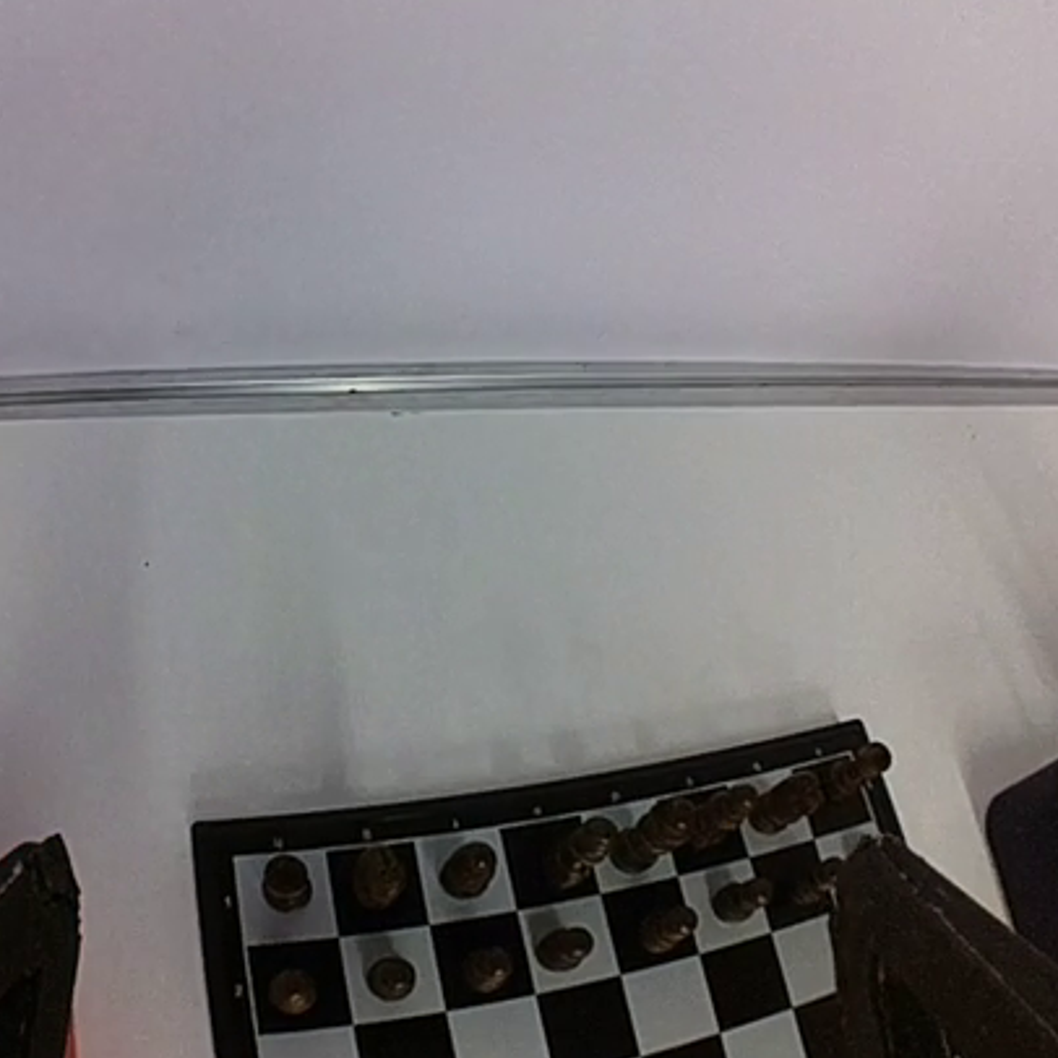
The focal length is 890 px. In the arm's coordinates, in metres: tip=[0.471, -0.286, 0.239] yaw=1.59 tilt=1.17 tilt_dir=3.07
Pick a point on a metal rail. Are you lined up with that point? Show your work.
Metal rail: at (431, 389)
Spot straight below the gripper: (326, 1021)
Gap right in the image ≈ 0.033 m
Gap up in the image ≈ 0.312 m
Image right, in the arm's axes = (cos(yaw), sin(yaw)) = (cos(1.59), sin(1.59)) = (-0.019, 1.000)
Image up, in the arm's axes = (-sin(yaw), cos(yaw)) = (-1.000, -0.019)
Move = gap right × image right + gap up × image up = 0.033 × (-0.019, 1.000) + 0.312 × (-1.000, -0.019) = (-0.313, 0.027) m
New position = tip + move = (0.471, -0.286) + (-0.313, 0.027) = (0.158, -0.259) m
Distance to move = √((-0.313)² + 0.027²) = 0.314 m
Lined up (within 0.02 m)? 0.314 ≥ 0.02, so no
